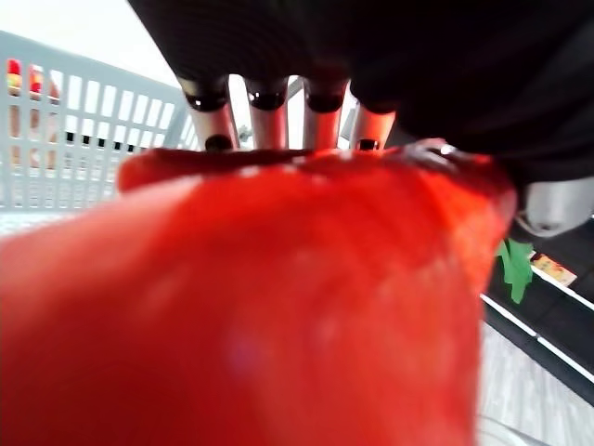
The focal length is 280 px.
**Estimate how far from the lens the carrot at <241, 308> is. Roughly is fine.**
approximately 4 centimetres

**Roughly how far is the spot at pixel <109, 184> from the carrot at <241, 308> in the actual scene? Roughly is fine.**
approximately 35 centimetres

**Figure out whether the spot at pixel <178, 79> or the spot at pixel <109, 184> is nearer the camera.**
the spot at pixel <178, 79>

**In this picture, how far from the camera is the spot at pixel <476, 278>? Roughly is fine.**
approximately 6 centimetres

